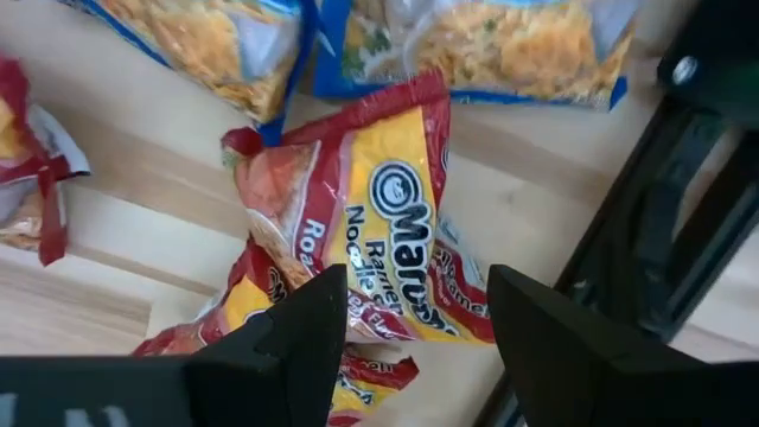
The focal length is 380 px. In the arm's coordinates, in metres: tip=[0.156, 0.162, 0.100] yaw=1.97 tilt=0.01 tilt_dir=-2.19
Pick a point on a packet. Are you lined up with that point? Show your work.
Packet: at (520, 51)
Spot straight below the gripper: (412, 226)
Gap right in the picture: about 0.044 m
Gap up in the picture: about 0.065 m
Picture right, in the arm's axes = (cos(yaw), sin(yaw)) = (cos(1.97), sin(1.97)) = (-0.389, 0.921)
Picture up, in the arm's axes = (-sin(yaw), cos(yaw)) = (-0.921, -0.389)
Move = gap right * picture right + gap up * picture up = 0.044 * (-0.389, 0.921) + 0.065 * (-0.921, -0.389) = (-0.077, 0.015) m
Goal = tip + move = (0.156, 0.162) + (-0.077, 0.015) = (0.079, 0.177) m
Length of the move = sqrt((-0.077)^2 + 0.015^2) = 0.078 m
Lined up (within 0.02 m)? 0.078 >= 0.02, so no
